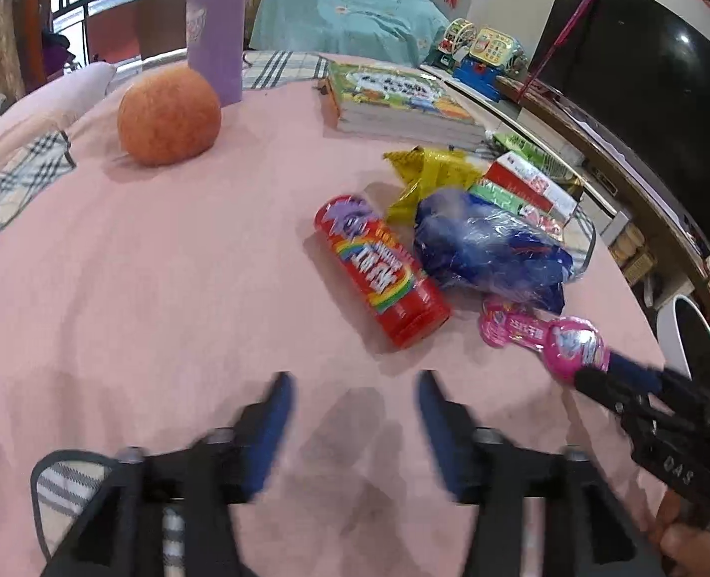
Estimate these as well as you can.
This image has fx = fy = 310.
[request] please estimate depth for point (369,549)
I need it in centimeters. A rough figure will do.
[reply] 9cm
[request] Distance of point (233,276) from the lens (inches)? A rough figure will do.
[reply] 6in
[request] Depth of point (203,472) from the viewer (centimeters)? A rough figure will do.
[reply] 6cm
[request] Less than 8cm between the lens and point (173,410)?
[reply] no
